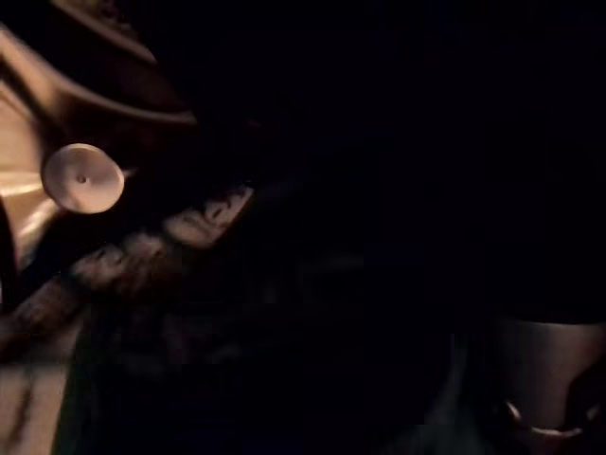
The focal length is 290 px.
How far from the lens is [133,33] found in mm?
71

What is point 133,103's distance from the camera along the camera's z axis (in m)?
0.075

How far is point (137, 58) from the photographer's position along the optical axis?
0.237 feet

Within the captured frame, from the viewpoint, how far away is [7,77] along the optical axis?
70mm

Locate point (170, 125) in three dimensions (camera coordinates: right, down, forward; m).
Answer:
(-0.038, -0.030, 0.078)

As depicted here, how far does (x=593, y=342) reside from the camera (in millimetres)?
68

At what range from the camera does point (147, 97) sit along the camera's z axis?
75 millimetres

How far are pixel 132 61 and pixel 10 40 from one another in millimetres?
28

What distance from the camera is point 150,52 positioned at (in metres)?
0.072

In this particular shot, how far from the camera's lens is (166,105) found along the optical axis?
76 millimetres

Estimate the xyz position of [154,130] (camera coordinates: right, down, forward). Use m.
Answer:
(-0.042, -0.029, 0.078)

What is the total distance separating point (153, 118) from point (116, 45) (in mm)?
18

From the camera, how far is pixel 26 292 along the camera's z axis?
0.268ft

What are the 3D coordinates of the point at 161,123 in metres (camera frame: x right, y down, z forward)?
(-0.040, -0.031, 0.077)

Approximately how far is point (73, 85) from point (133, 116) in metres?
0.015
